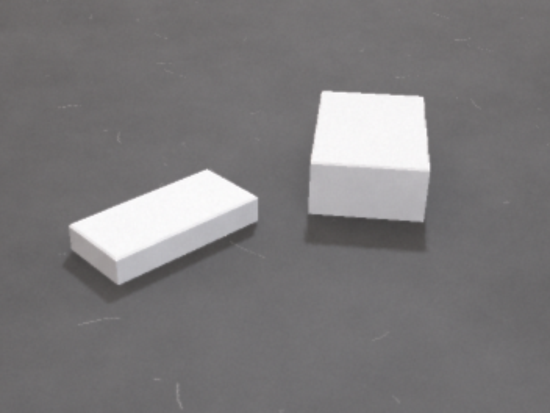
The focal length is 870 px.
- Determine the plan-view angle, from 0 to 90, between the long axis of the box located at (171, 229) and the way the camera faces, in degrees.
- Around 46°
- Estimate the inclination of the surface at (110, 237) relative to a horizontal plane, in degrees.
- Around 0°
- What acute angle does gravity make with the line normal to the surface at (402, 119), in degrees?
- Around 0°
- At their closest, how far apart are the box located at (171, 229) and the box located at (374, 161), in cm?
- Around 2.1 cm
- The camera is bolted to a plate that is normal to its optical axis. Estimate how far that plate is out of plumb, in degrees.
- Around 30°
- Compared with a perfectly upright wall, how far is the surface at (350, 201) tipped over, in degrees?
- Around 0°
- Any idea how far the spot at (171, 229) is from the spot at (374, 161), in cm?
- Around 8.3 cm
